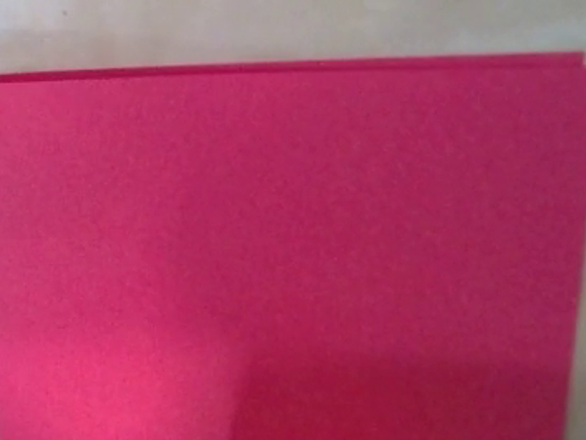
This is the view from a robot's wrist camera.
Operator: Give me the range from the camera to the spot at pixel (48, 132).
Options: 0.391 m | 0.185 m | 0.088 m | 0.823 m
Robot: 0.088 m
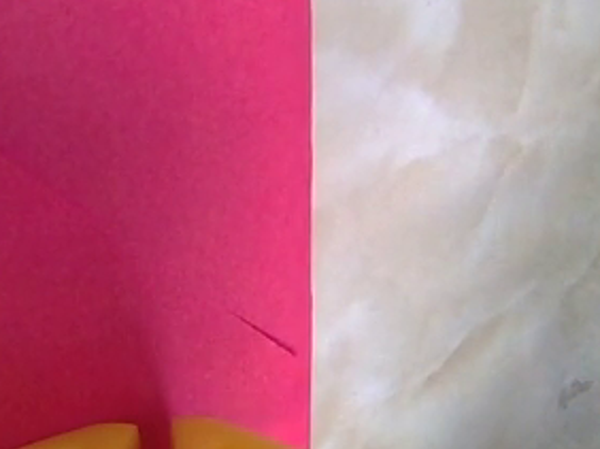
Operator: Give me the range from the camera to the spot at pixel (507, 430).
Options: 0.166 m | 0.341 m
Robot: 0.166 m
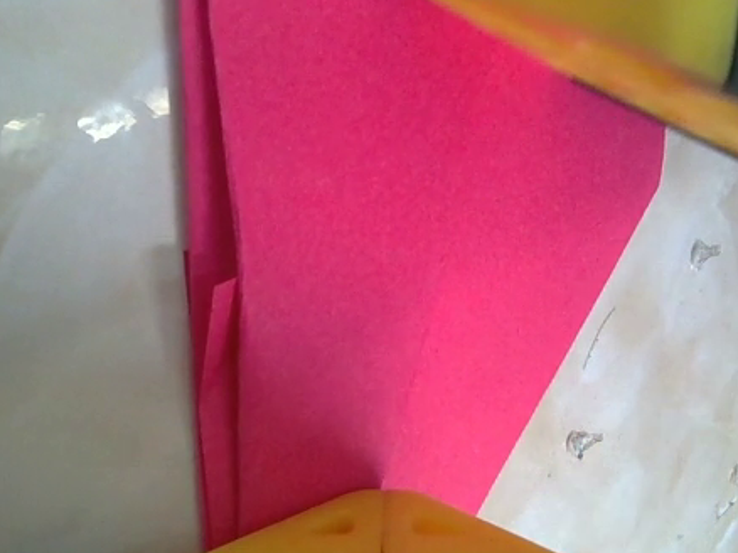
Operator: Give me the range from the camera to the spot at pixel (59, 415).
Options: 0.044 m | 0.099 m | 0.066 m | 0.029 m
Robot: 0.066 m
